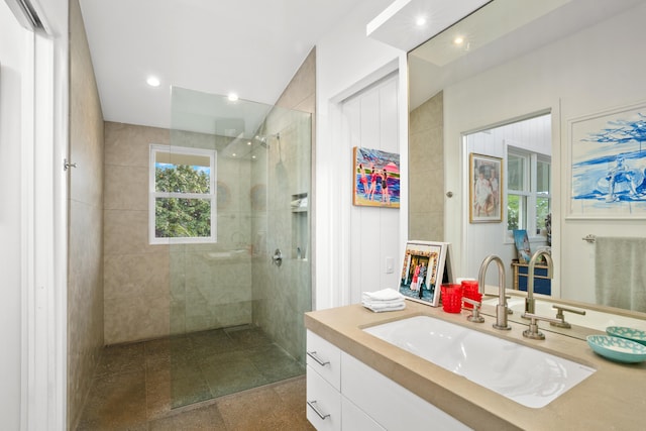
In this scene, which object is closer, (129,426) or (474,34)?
(474,34)

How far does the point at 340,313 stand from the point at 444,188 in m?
0.76

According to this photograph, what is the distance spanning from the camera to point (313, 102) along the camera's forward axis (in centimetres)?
250

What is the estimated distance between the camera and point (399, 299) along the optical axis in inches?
55.1

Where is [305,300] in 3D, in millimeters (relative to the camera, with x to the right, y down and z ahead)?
(-141, 678, 2533)

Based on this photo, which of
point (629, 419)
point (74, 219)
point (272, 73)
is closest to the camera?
point (629, 419)

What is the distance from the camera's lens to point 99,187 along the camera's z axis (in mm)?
3002

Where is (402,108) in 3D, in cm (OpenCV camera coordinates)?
(42, -57, 168)

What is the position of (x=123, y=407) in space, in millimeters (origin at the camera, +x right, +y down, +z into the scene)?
(-1349, 1298, 2145)

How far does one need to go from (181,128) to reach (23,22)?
882 millimetres

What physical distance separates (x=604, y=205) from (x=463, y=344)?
2.08 ft

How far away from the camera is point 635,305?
37.1 inches

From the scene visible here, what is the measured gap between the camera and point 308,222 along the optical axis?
254 centimetres

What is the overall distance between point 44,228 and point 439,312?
1836mm

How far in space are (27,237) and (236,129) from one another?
133 centimetres

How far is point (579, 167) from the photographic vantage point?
1.03 metres

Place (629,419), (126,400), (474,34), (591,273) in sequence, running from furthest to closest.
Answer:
(126,400), (474,34), (591,273), (629,419)

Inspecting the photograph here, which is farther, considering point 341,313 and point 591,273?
point 341,313

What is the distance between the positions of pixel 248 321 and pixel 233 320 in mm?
118

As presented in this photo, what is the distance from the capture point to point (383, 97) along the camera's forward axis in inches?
88.2

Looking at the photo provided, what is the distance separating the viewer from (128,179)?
11.4ft

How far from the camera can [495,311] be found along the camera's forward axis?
130 centimetres

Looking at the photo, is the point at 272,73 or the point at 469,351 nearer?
the point at 469,351
